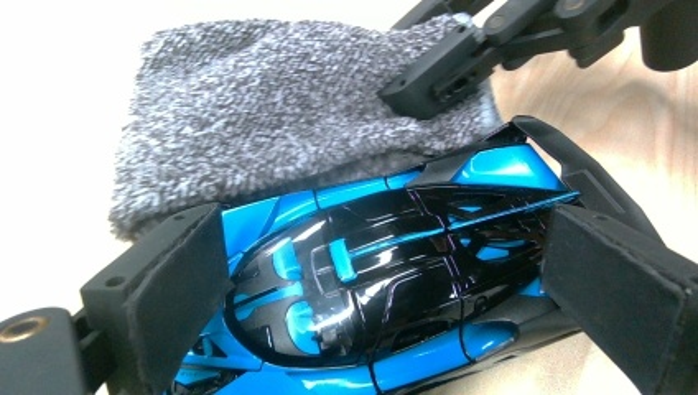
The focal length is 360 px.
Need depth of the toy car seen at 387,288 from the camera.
3 inches.

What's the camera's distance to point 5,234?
5 inches.

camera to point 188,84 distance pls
5 inches.

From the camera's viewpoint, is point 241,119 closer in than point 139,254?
Nope.

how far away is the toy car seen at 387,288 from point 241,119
3 inches.

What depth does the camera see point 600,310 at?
3 inches.

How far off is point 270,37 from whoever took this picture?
5 inches.

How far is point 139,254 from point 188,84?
3 inches.

